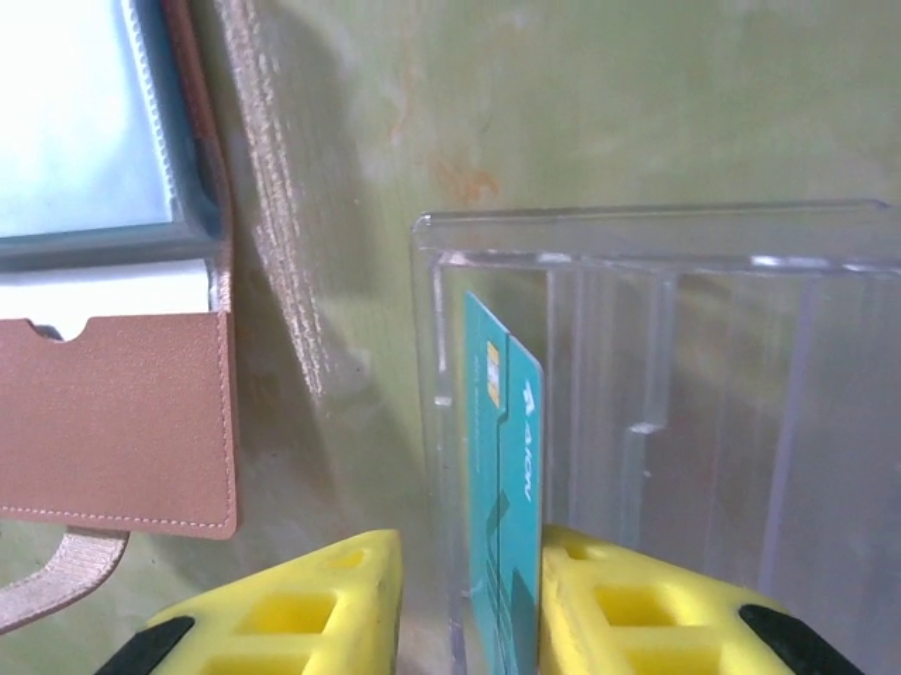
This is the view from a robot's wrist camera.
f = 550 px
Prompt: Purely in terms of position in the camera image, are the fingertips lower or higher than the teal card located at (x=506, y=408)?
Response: lower

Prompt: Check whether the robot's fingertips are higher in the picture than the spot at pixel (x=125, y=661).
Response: yes

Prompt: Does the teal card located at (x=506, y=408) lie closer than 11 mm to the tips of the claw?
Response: no

